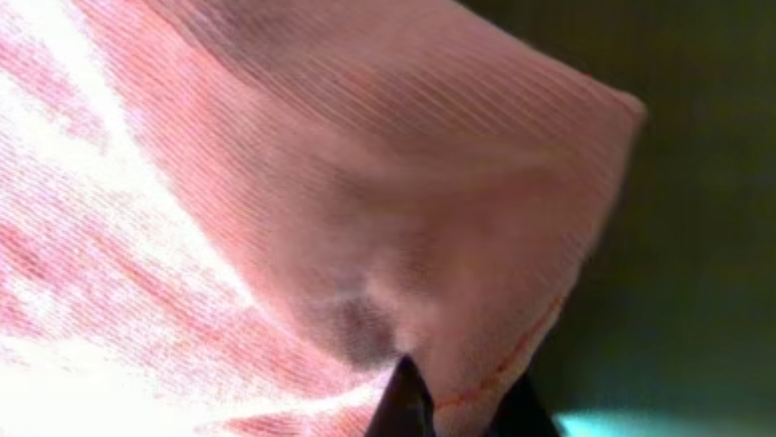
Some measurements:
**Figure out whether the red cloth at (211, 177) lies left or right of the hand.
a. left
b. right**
a

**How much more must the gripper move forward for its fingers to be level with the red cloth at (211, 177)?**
9mm

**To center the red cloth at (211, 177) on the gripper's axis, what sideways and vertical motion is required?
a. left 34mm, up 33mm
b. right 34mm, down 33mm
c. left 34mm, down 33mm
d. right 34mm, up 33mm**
a

